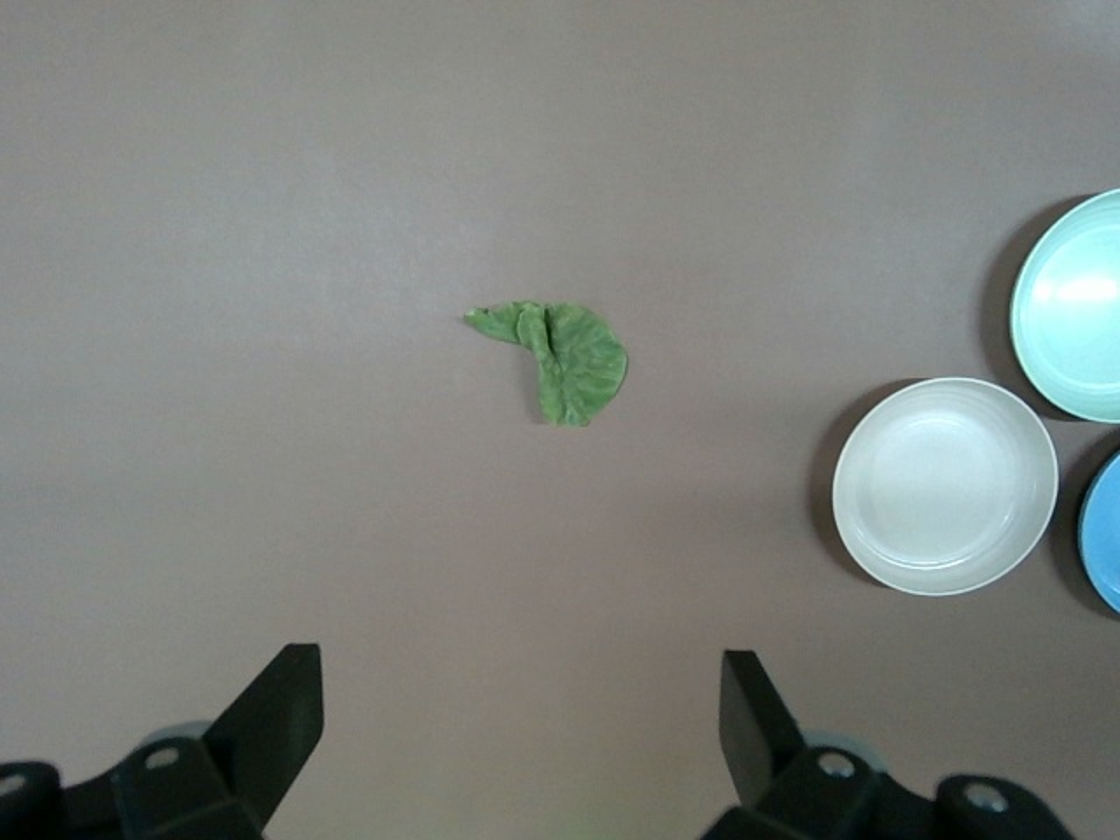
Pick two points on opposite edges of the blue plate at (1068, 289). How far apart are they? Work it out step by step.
True span ~ 16.5 cm
Edge pixels: (1064, 216), (1064, 410)
Apparent span = 410 - 216 = 194 px
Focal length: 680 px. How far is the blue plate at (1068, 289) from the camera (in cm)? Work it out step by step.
Depth = focal length * true span / apparent span = 680 * 16.5 / 194 = 57.8 cm
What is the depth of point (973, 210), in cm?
58.3
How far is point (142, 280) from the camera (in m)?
0.60
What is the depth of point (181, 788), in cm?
9.7
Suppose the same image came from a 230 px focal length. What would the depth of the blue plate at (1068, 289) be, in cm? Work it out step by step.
Depth = focal length * true span / apparent span = 230 * 16.5 / 194 = 19.6 cm
